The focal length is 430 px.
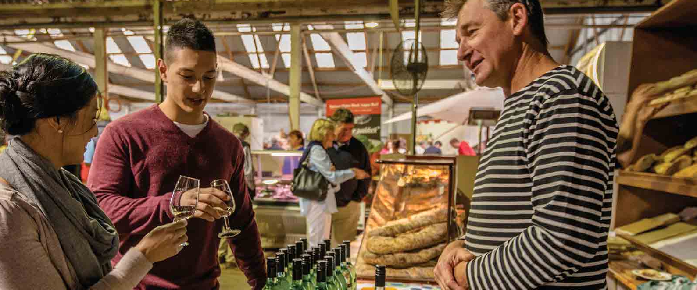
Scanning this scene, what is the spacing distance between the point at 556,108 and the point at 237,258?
1.41 metres

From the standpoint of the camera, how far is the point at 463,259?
117 centimetres

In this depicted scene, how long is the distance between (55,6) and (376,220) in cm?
342

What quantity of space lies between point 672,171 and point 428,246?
166cm

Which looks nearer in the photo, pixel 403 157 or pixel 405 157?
pixel 405 157

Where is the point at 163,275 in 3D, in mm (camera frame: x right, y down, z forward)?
(-704, 497, 1585)

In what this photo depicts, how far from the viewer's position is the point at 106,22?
3.96 m

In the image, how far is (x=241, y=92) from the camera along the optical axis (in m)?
20.4

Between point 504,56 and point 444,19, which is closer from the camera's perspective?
point 504,56

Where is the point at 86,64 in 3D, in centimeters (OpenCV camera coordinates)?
(-760, -233, 1204)

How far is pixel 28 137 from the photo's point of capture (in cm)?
108

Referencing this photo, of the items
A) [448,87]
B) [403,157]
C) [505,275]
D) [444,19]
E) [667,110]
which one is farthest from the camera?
[448,87]

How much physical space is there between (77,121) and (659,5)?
3.93 meters

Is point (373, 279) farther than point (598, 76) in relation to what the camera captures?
No

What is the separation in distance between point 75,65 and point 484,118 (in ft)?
22.7

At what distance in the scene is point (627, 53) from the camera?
3.95 meters

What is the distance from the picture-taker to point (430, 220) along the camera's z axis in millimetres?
2346

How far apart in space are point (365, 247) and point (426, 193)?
0.48 meters

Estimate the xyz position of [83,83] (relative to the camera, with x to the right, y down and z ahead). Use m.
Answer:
(-0.73, -0.17, 1.14)

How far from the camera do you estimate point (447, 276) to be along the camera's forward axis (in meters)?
1.17

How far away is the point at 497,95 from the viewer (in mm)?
7897

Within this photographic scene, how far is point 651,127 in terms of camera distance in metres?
3.10

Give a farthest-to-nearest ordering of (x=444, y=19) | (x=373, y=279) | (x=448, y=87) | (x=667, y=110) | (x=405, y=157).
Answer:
(x=448, y=87)
(x=405, y=157)
(x=667, y=110)
(x=373, y=279)
(x=444, y=19)
